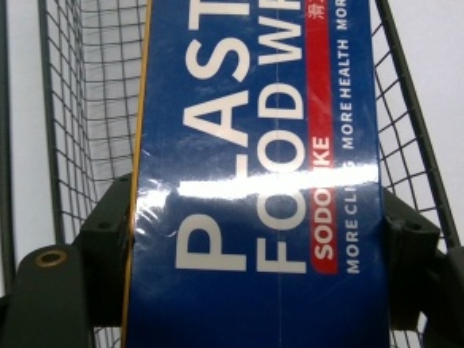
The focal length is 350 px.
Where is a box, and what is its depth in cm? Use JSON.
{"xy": [256, 301], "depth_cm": 7.1}
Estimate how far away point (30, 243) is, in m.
0.218
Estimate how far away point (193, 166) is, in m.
0.078
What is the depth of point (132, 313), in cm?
7.3
